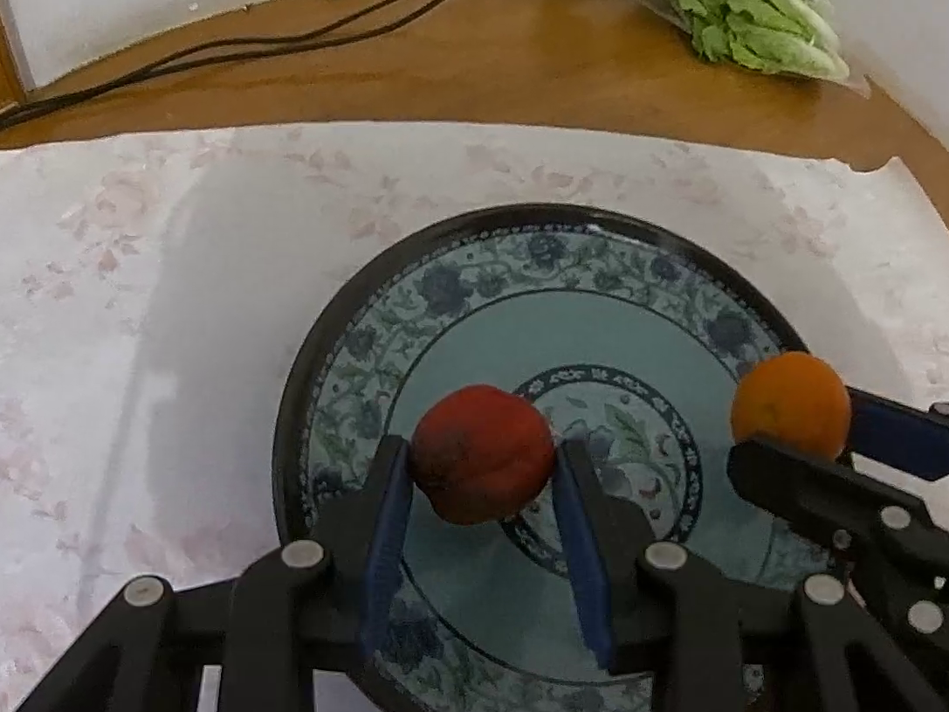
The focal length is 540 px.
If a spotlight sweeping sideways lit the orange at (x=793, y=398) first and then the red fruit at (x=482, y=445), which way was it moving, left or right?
left

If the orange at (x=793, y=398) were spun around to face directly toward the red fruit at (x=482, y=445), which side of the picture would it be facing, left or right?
left

